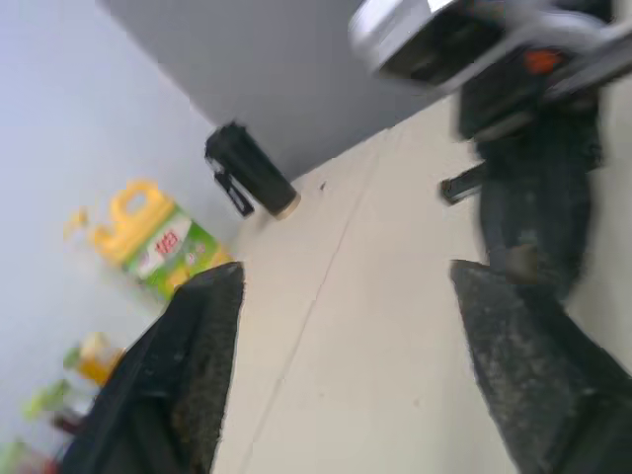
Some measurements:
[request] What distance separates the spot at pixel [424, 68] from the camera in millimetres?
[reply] 148
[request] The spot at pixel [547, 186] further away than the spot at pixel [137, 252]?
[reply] No
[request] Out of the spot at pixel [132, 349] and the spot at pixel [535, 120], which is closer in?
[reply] spot at pixel [132, 349]
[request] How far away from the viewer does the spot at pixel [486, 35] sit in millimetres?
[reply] 138
